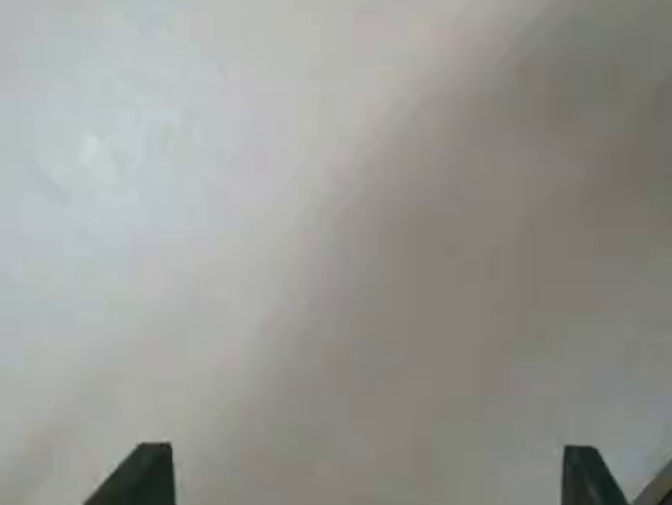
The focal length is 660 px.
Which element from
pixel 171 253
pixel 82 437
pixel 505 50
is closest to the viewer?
pixel 505 50

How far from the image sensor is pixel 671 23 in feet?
1.023

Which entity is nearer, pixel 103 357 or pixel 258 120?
pixel 258 120

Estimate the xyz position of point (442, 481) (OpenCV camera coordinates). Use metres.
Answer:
(0.062, 0.133, 0.381)

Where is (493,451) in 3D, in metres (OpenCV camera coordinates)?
(0.091, 0.114, 0.375)

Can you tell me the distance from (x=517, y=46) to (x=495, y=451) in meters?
0.224

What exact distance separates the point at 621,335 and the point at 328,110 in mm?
201

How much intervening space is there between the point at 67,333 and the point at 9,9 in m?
0.165

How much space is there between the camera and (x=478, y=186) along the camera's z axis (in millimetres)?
338

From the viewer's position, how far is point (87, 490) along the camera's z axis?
39.3cm

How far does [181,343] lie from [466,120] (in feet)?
0.630

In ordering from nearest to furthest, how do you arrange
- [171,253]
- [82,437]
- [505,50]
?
1. [505,50]
2. [171,253]
3. [82,437]

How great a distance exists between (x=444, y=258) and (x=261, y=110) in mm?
121

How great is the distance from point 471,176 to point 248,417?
0.181 metres

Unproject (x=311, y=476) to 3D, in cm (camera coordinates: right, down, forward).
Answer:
(-1.3, 12.8, 38.4)

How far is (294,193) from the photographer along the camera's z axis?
0.344 m

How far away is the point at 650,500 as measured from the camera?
1.236 feet

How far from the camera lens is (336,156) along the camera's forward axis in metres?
0.338

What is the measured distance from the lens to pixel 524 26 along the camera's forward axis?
0.317 metres

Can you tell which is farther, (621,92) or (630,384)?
(630,384)

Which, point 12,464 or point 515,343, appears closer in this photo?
point 515,343

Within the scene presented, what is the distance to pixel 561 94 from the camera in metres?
0.324

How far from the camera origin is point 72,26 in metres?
0.330
